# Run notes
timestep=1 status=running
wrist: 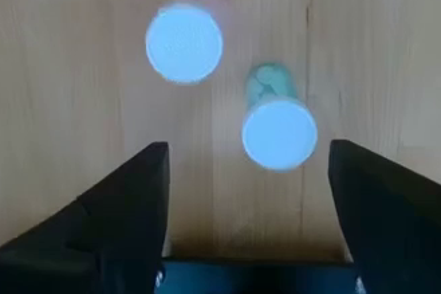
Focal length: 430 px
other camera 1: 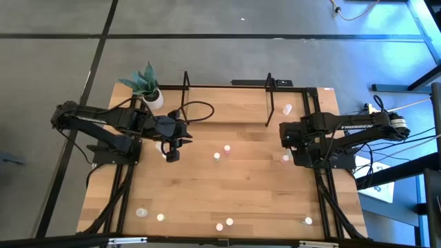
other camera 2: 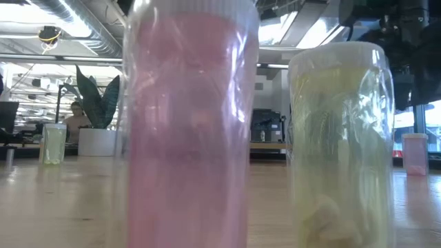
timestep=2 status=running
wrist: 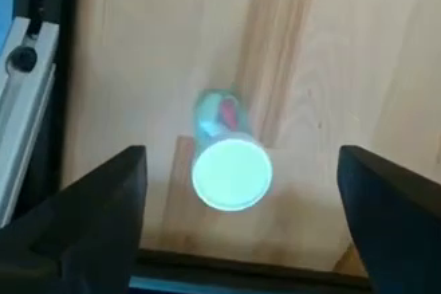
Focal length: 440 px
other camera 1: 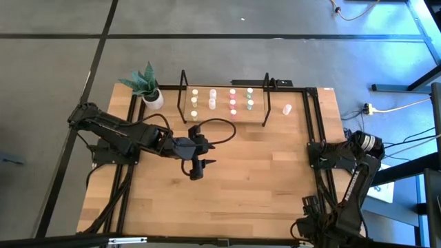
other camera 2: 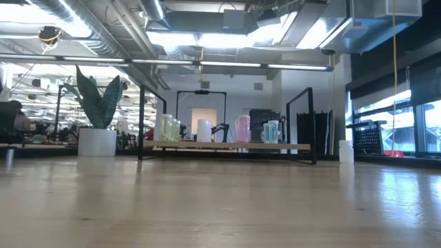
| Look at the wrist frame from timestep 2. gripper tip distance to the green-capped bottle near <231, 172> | 35 millimetres |
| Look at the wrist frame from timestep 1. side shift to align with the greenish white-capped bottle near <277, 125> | right: 14 millimetres |
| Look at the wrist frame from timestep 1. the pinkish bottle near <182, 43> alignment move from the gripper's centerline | left: 19 millimetres, then up: 19 millimetres |
